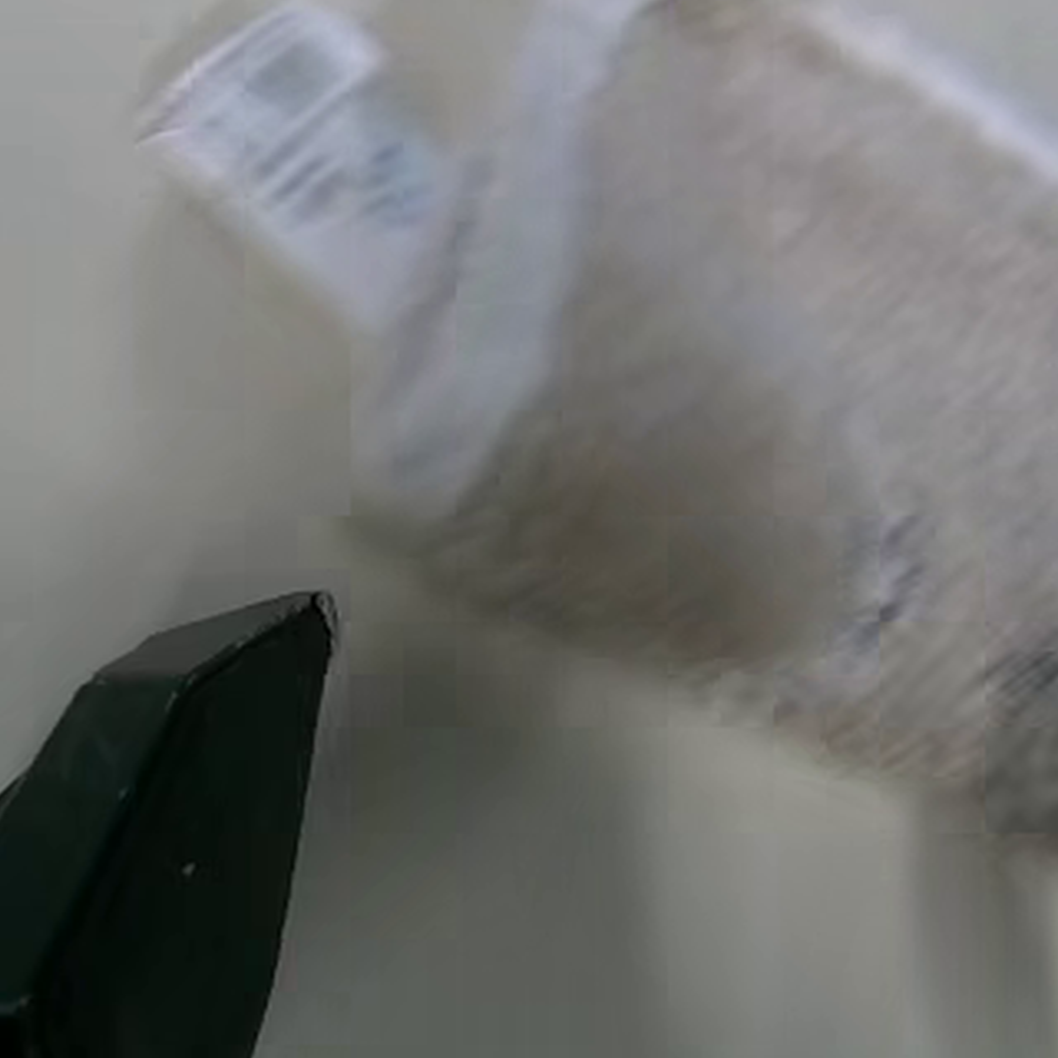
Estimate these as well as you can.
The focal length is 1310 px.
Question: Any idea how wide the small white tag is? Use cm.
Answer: 3.0 centimetres.

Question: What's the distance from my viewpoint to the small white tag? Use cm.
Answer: 13.3 centimetres.

